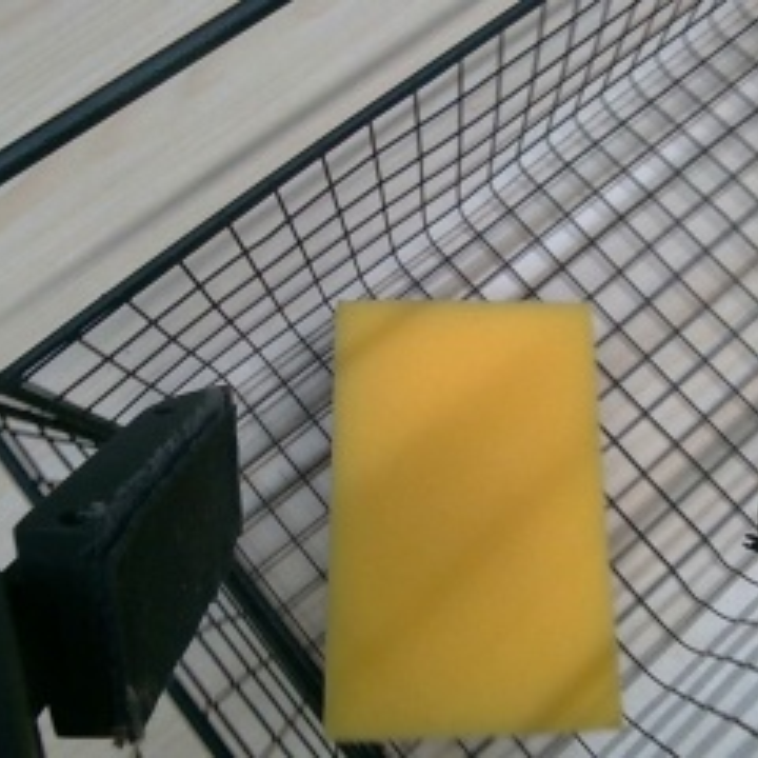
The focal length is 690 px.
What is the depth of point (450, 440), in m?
0.173
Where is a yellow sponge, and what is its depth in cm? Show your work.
Position in the image: (469, 513)
Endpoints: (333, 521), (604, 521)
Span in the image = 604 - 333 = 271 px
Physical span: about 6.6 cm
Distance from the camera = focal length * physical span / span in the image = 690 * 6.6 / 271 = 16.8 cm
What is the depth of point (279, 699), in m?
0.189
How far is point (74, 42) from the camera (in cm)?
23.7
